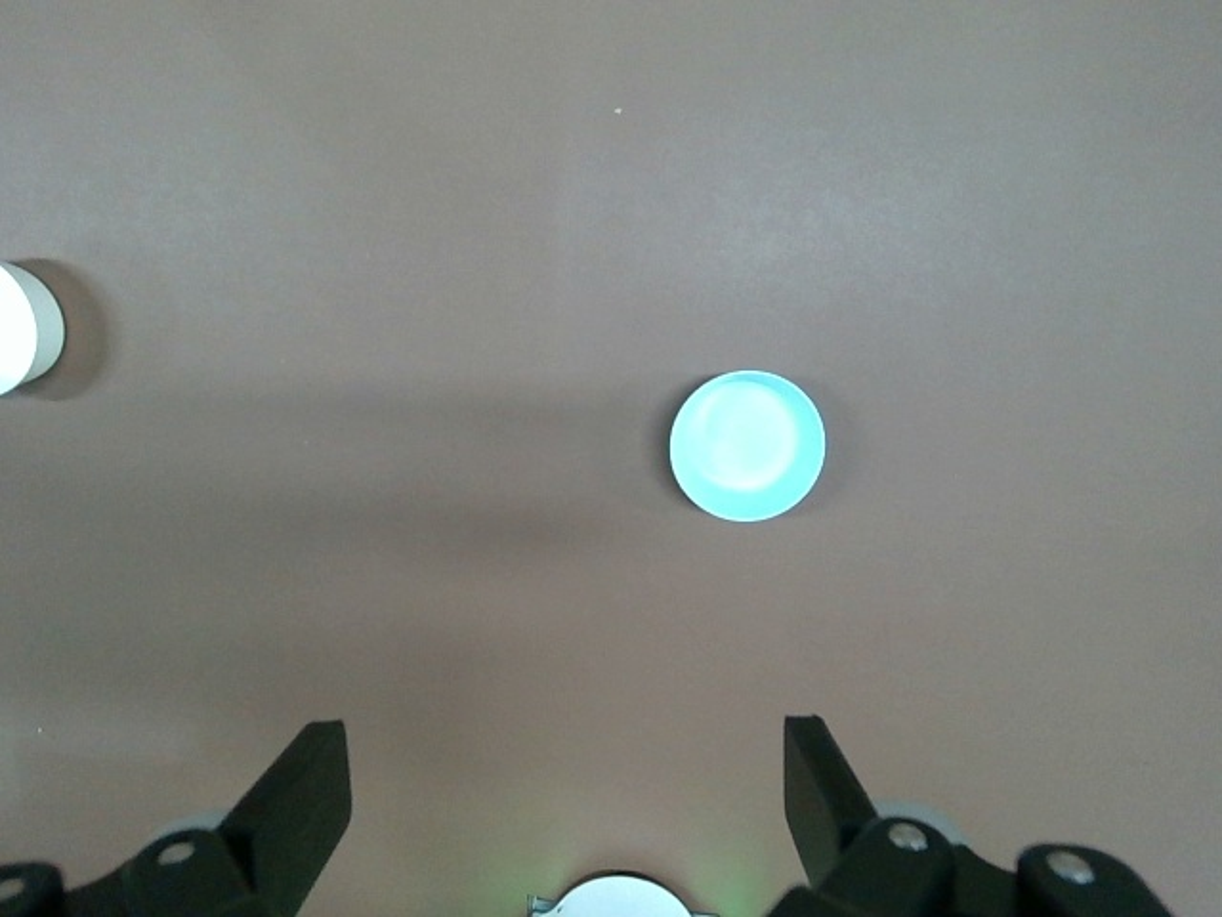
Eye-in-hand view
How far from the camera would you say the blue bowl is? Give it in mm. Reply in plain English. -> Seen from the camera, the blue bowl lies at a depth of 610 mm.
Ignore everything else; how wide is the blue bowl? Give it in mm. Reply in plain English. -> The width of the blue bowl is 122 mm.
